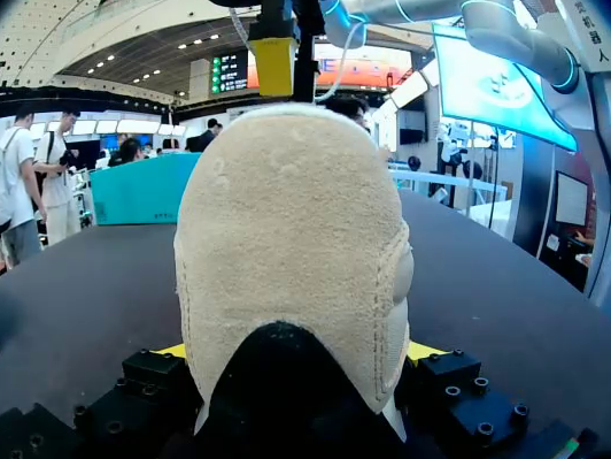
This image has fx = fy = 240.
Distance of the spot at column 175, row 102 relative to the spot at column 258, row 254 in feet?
28.5 feet
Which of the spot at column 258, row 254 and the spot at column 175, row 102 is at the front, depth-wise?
the spot at column 258, row 254
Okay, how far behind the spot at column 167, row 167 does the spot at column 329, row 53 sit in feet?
15.2 feet
